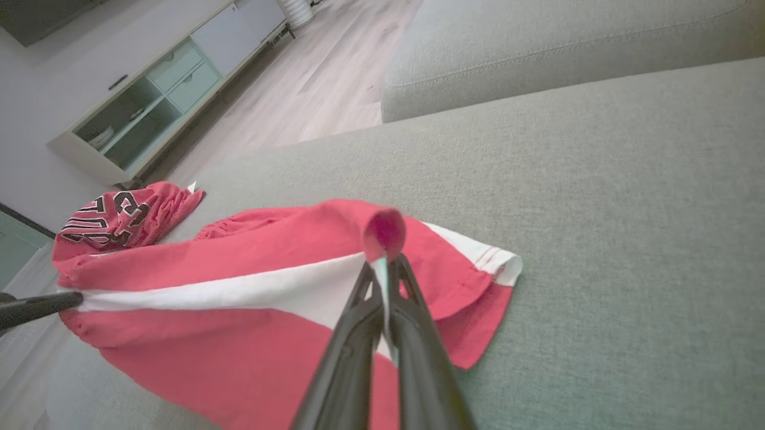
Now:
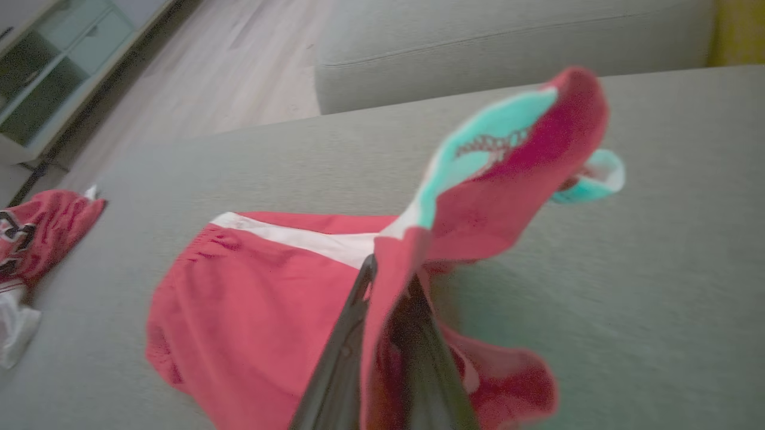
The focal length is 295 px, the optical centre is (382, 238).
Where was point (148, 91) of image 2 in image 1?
[228, 127]
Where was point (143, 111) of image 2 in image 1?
[223, 144]
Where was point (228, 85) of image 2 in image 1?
[296, 121]
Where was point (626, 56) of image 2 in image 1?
[679, 62]
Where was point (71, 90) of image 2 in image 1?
[166, 125]
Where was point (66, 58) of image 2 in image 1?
[165, 99]
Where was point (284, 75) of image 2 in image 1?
[346, 111]
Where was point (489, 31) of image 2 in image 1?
[544, 47]
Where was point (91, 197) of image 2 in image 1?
[191, 190]
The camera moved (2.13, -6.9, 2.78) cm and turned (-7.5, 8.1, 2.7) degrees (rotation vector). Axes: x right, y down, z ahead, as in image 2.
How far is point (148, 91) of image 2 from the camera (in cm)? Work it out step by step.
In image 1: (228, 127)
Lens distortion: too large to triangulate
Estimated depth ~ 160.4 cm
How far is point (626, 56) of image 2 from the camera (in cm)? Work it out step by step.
In image 1: (679, 62)
Lens distortion: too large to triangulate
Estimated depth ~ 34.2 cm
